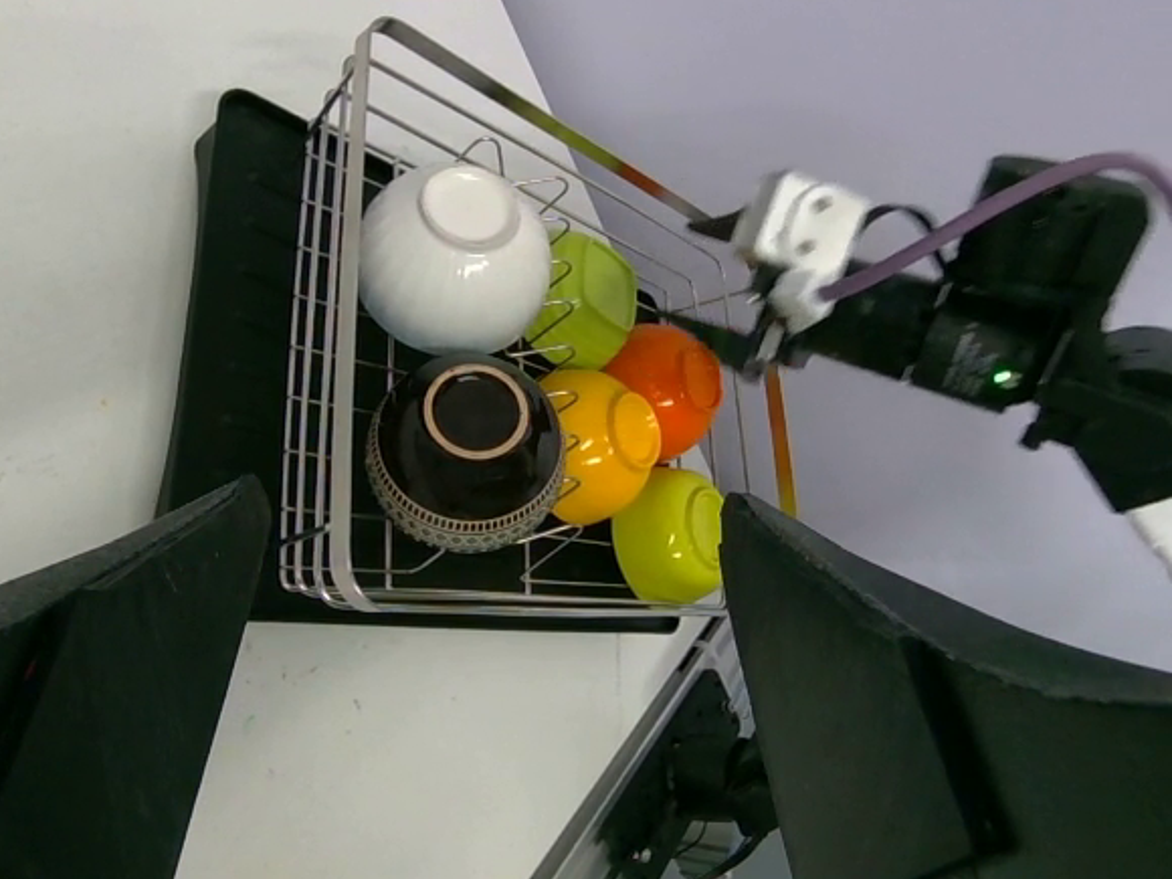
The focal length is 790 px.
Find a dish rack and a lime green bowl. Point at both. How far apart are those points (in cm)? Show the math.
Dish rack: pixel (540, 576), depth: about 52.2 cm
Lime green bowl: pixel (580, 326), depth: about 54.5 cm
Offset in the image plane: about 17.0 cm
Depth offset = 54.5 - 52.2 = 2.3 cm
Total distance = sqrt(offset in the image plane^2 + depth offset^2) = sqrt(17.0^2 + 2.3^2) = 17.2 cm
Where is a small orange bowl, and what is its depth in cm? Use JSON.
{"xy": [661, 364], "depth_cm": 60.1}
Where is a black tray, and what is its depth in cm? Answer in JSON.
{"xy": [231, 405], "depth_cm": 41.6}
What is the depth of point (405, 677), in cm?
49.7
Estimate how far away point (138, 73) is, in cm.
45.9
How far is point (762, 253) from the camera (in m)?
0.359
